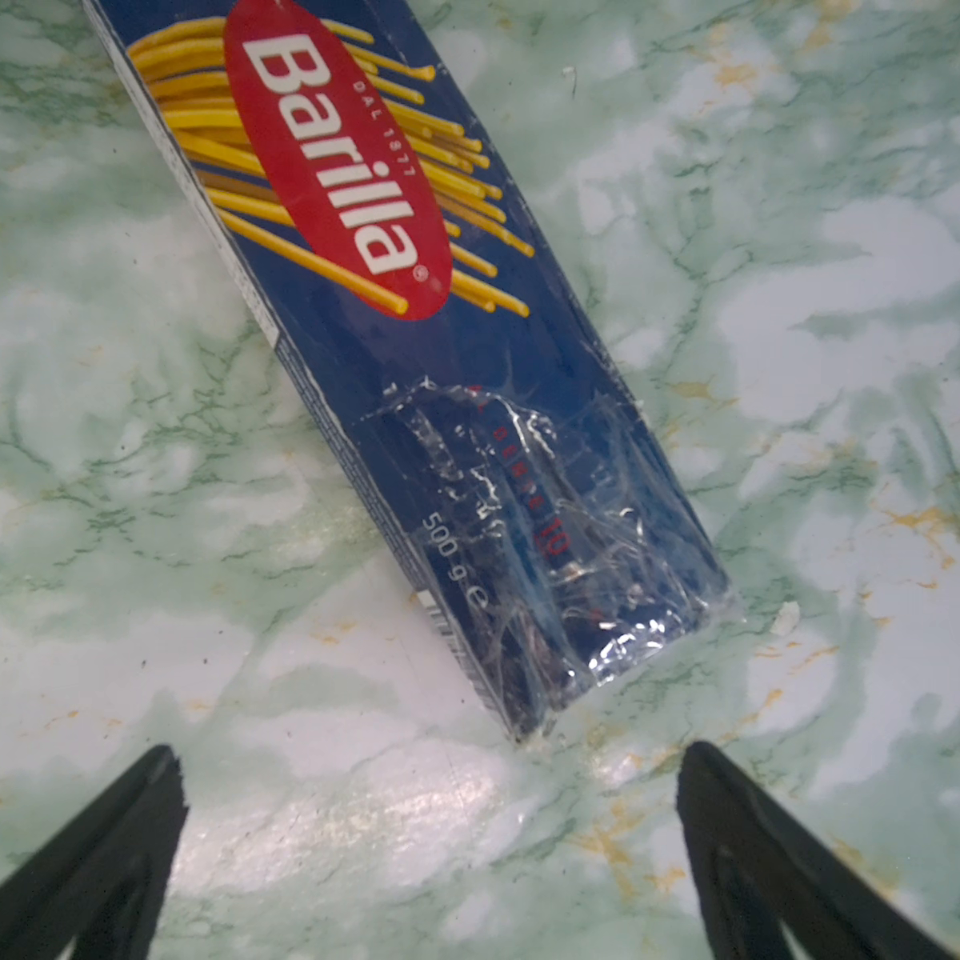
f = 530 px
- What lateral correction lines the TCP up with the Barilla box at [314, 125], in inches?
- Left by 1.0 in
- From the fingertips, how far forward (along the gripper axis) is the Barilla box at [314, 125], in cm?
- About 8.0 cm
